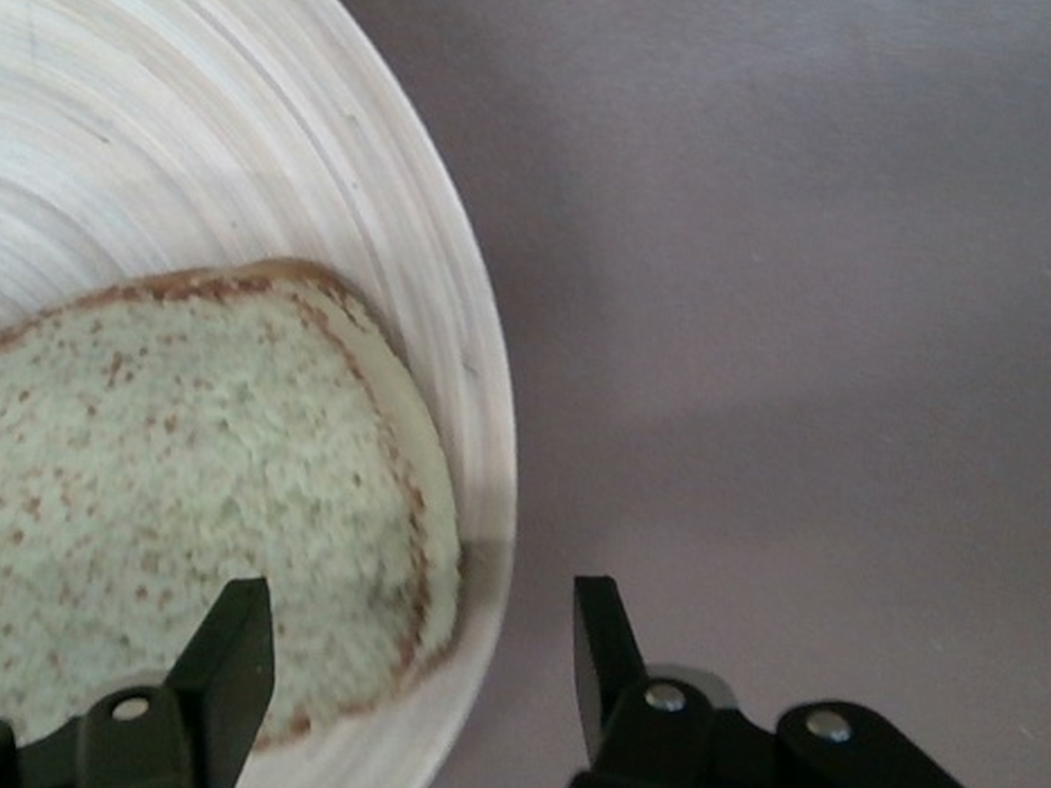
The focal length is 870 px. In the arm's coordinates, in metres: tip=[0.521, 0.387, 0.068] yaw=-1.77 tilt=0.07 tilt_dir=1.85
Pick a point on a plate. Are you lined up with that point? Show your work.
Plate: at (50, 73)
Where the gripper would land: (434, 562)
Gap right in the picture ≈ -0.088 m
Gap up in the picture ≈ 0.106 m
Picture right, in the arm's axes = (cos(yaw), sin(yaw)) = (cos(-1.77), sin(-1.77)) = (-0.198, -0.980)
Picture up, in the arm's axes = (-sin(yaw), cos(yaw)) = (0.980, -0.198)
Move = gap right × picture right + gap up × picture up = -0.088 × (-0.198, -0.980) + 0.106 × (0.980, -0.198) = (0.121, 0.065) m
New position = tip + move = (0.521, 0.387) + (0.121, 0.065) = (0.642, 0.452) m
Length of the move = √(0.121² + 0.065²) = 0.137 m
Lined up (within 0.02 m)? 0.137 ≥ 0.02, so no
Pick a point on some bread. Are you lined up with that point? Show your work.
Bread: at (59, 482)
Where the gripper would land: (434, 562)
Gap right in the picture ≈ -0.083 m
Gap up in the picture ≈ 0.016 m
Picture right, in the arm's axes = (cos(yaw), sin(yaw)) = (cos(-1.77), sin(-1.77)) = (-0.198, -0.980)
Picture up, in the arm's axes = (-sin(yaw), cos(yaw)) = (0.980, -0.198)
Move = gap right × picture right + gap up × picture up = -0.083 × (-0.198, -0.980) + 0.016 × (0.980, -0.198) = (0.032, 0.078) m
New position = tip + move = (0.521, 0.387) + (0.032, 0.078) = (0.553, 0.465) m
Length of the move = √(0.032² + 0.078²) = 0.084 m
Lined up (within 0.02 m)? 0.084 ≥ 0.02, so no
